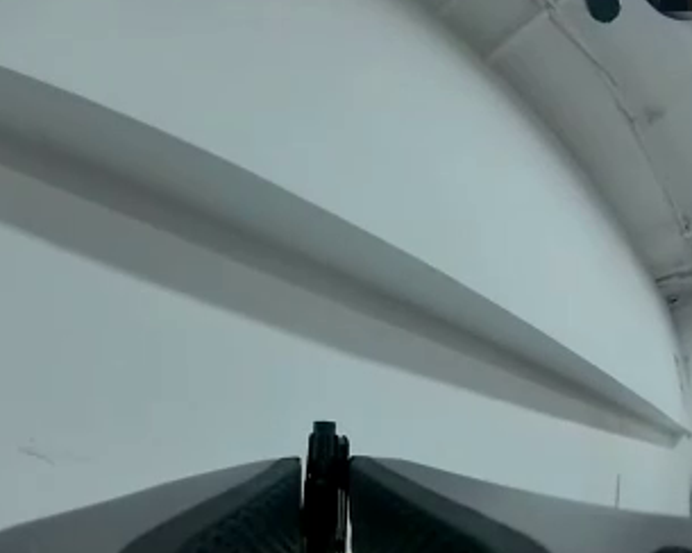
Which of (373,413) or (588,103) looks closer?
(373,413)

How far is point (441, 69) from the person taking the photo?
45.38 inches

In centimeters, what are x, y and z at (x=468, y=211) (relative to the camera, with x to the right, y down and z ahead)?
(29.5, -15.7, 80.5)

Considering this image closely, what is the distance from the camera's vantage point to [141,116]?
0.40 metres

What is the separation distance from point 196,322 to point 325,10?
916 mm

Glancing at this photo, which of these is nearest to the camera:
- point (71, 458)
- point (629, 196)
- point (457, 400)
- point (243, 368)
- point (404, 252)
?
point (71, 458)

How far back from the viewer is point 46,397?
0.35 m

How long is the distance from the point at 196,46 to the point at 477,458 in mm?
1056

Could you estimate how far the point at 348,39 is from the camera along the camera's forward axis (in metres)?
0.83

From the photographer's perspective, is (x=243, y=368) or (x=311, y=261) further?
(x=311, y=261)

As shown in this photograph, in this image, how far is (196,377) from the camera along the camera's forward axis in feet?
1.57

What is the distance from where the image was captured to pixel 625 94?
1.62 metres

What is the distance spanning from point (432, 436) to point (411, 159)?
2.007 feet

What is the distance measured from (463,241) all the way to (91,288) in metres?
0.71

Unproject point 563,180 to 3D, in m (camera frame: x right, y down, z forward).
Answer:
(1.129, -0.507, 1.609)

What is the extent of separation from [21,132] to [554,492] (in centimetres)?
160.1

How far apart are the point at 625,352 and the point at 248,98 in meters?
1.71

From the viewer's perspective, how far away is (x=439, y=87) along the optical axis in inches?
41.29

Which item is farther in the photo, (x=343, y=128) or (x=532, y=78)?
(x=532, y=78)

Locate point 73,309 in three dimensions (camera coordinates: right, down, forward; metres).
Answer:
(-0.388, 0.044, 0.409)

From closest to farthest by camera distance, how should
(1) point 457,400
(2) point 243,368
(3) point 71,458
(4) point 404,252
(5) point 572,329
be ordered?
1. (3) point 71,458
2. (2) point 243,368
3. (4) point 404,252
4. (1) point 457,400
5. (5) point 572,329

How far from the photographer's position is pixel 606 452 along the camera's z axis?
1.24m

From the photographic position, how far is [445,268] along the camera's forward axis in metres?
0.66
